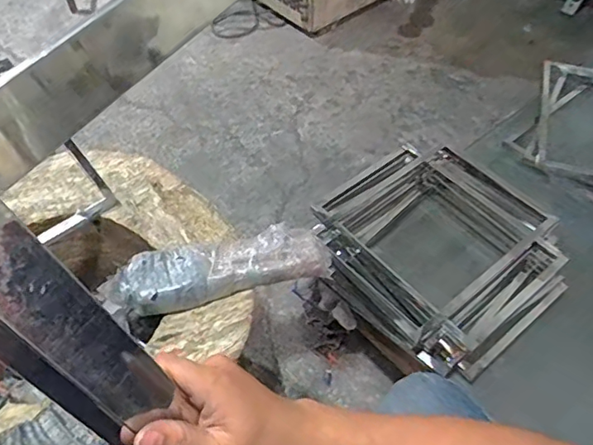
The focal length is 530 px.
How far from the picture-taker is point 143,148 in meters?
1.459

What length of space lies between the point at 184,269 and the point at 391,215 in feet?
1.599

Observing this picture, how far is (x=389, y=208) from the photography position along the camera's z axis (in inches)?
41.84

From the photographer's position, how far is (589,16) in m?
1.780

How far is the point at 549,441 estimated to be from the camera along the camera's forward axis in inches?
16.79

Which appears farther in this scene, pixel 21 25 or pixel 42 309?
pixel 21 25

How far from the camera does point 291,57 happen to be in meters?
1.737

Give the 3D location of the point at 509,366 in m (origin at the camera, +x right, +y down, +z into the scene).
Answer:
(0.356, 0.241, 0.888)

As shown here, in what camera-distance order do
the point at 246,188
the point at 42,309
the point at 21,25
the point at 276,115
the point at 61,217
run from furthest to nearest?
the point at 21,25, the point at 276,115, the point at 246,188, the point at 61,217, the point at 42,309

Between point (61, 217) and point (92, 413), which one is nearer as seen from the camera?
point (92, 413)

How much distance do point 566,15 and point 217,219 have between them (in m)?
1.622

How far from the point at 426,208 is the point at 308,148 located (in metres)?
0.516

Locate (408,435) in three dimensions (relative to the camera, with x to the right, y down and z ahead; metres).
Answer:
(0.087, 0.167, 0.415)

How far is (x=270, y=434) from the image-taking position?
38.1cm

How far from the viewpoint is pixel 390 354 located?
0.915m

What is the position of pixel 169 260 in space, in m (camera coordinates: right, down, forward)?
(-0.176, 0.053, 0.730)

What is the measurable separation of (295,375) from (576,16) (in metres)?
1.581

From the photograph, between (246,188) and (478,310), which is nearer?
(478,310)

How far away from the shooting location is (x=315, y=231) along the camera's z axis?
91.3cm

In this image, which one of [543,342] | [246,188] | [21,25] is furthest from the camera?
[21,25]

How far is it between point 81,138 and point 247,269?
0.997 meters

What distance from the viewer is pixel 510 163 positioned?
44.45 inches

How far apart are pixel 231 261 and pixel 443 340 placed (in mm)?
348
